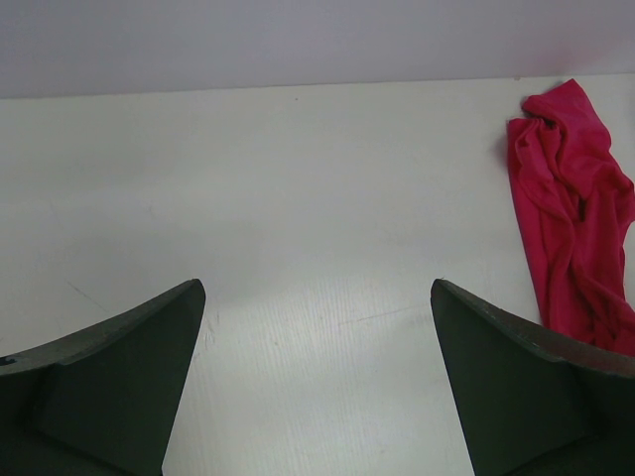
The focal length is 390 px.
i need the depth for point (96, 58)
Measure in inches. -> around 12.4 inches
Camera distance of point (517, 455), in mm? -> around 86 millimetres
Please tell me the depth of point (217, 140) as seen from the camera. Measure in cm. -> around 38.9 centimetres
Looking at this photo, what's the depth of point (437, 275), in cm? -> around 43.6 centimetres
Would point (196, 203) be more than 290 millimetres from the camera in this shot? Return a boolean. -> true
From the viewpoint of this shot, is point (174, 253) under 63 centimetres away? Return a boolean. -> true
